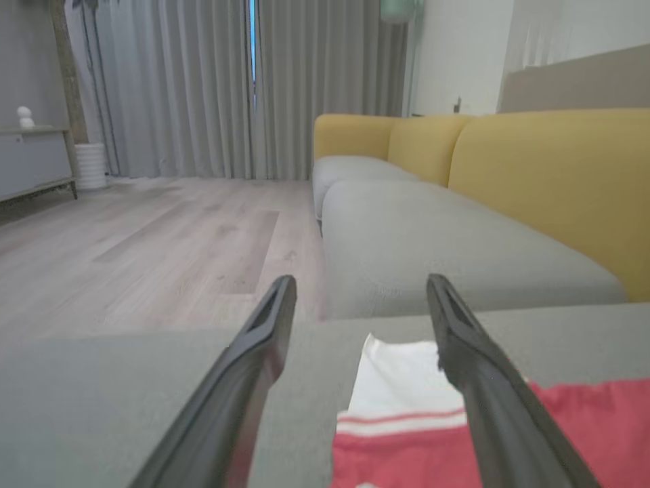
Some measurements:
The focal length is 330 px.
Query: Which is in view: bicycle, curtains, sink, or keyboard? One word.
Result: Curtains
Query: Checking: how far is the point at 152,196 from my camera right now in m?
Result: Roughly 2.64 metres
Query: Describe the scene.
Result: A living room is seen from a low viewpoint, with two dark gripper fingers in front of a grey surface where a red and white cloth lies. Beyond it is a sofa with grey seats and a yellow back, on a pale wood-look floor. Grey curtains hang at the far end, with a low cabinet and a white pot on the left.
Query: Does the point at 500,195 appear deeper in the image than the yellow backrest located at 603,190? (yes/no)
Result: Yes
Query: how far between the yellow backrest located at 603,190 and the point at 161,49
Give it in m.
Result: Roughly 3.66 metres
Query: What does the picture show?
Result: A gripper is positioned over a grey surface with a red and white cloth, in a living room with a yellow and grey sofa.
Query: From where this photo was taken, how far away is the point at 122,222 in m?
Result: Roughly 2.01 metres
